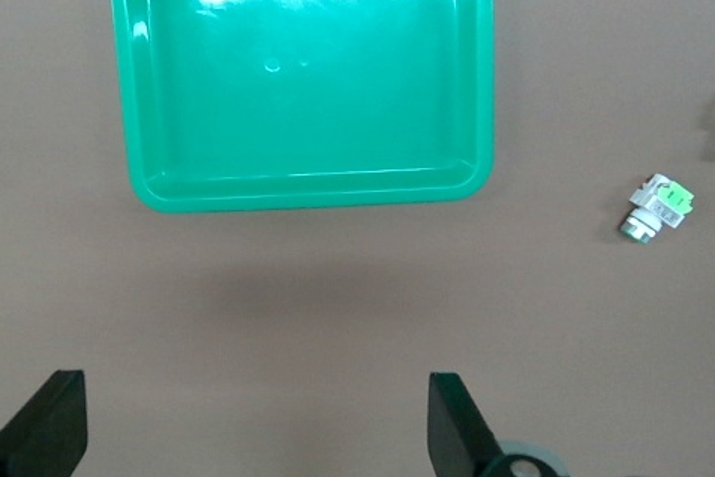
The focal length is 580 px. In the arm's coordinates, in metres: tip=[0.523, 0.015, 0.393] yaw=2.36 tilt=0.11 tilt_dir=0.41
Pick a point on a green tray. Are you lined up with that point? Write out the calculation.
Green tray: pixel (306, 45)
Spot straight below the gripper: (301, 152)
Gap right in the image ~ 0.005 m
Gap up in the image ~ 0.100 m
Image right, in the arm's axes = (cos(yaw), sin(yaw)) = (cos(2.36), sin(2.36)) = (-0.710, 0.704)
Image up, in the arm's axes = (-sin(yaw), cos(yaw)) = (-0.704, -0.710)
Move = gap right * image right + gap up * image up = 0.005 * (-0.710, 0.704) + 0.100 * (-0.704, -0.710) = (-0.074, -0.067) m
Target = tip + move = (0.523, 0.015) + (-0.074, -0.067) = (0.449, -0.052) m
Length of the move = sqrt((-0.074)**2 + (-0.067)**2) = 0.100 m
Lined up (within 0.02 m)? 0.100 >= 0.02, so no
